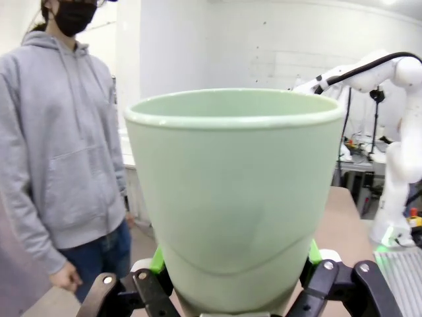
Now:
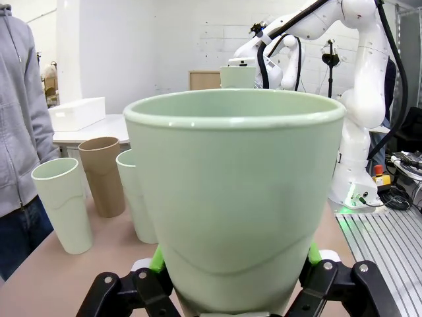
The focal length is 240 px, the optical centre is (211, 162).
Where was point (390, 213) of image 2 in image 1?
[419, 252]
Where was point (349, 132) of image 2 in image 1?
[393, 183]
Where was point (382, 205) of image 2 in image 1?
[413, 245]
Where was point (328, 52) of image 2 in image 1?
[375, 87]
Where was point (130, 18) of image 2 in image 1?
[185, 41]
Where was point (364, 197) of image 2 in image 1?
[399, 238]
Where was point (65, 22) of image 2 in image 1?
[124, 43]
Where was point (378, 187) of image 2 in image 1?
[412, 228]
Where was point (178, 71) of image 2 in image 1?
hidden
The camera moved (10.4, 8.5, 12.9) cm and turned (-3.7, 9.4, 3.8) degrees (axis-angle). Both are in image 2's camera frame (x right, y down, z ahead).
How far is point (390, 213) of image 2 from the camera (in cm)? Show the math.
Same point in image 1: (419, 252)
Lens distortion: too large to triangulate
Depth ~ 69.5 cm
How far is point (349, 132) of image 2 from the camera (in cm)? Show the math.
Same point in image 1: (393, 183)
Lens distortion: too large to triangulate
Depth ~ 69.4 cm
